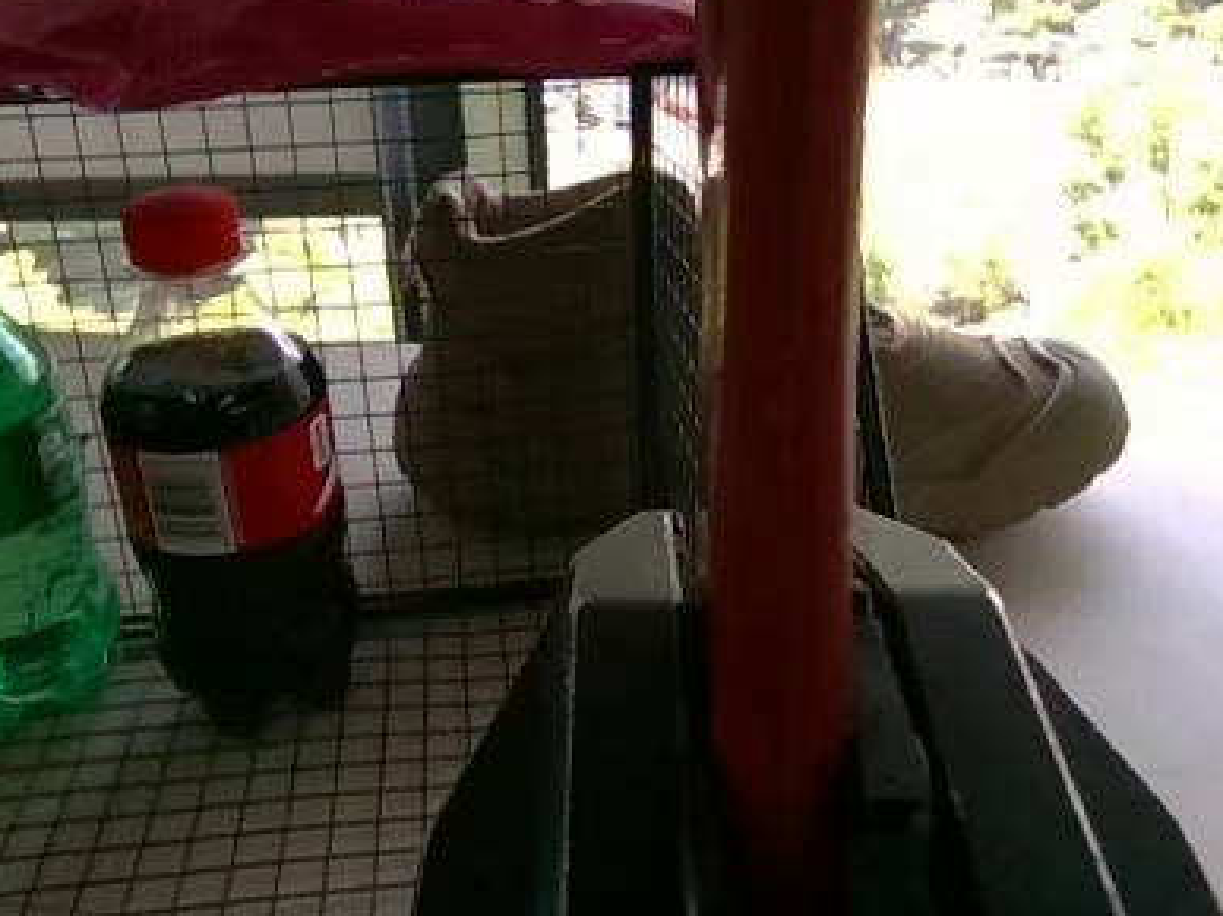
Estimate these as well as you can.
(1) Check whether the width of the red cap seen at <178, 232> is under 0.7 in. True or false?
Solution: false
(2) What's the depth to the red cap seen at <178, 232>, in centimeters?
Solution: 31.4 cm.
